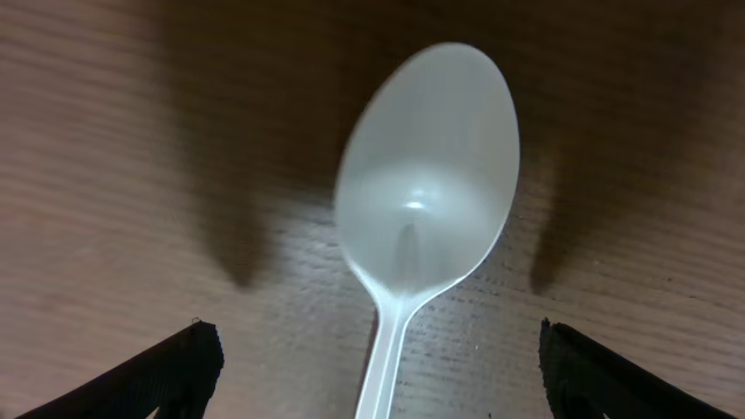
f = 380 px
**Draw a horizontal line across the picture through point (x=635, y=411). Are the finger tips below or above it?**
above

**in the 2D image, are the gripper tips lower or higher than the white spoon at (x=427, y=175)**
lower

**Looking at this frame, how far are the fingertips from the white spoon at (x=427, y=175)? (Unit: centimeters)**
~4.5 centimeters

